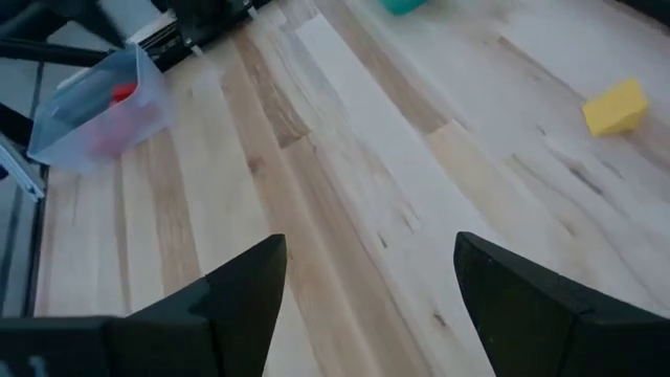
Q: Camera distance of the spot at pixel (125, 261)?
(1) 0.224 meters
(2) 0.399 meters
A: (2)
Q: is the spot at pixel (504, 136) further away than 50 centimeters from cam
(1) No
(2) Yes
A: (1)
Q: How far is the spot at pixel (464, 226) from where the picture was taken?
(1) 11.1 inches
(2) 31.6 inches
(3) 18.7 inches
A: (1)
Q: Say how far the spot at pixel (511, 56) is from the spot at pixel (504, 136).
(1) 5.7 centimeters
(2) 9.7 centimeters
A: (2)
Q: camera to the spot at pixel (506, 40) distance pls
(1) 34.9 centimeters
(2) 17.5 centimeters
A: (1)
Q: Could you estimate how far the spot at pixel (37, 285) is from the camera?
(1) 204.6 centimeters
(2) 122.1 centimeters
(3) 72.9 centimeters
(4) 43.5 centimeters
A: (4)
